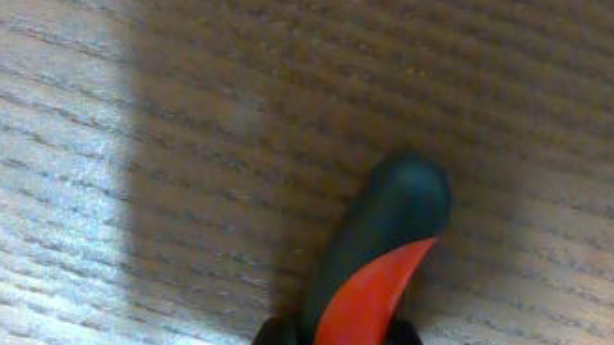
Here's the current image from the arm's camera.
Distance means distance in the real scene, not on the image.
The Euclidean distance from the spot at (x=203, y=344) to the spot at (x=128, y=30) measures 5.0 cm.
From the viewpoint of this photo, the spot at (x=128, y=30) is 8.5 cm away.
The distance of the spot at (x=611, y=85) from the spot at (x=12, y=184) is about 8.9 cm.
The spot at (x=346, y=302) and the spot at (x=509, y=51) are 4.3 cm apart.
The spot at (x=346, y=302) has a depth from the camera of 8.7 cm.
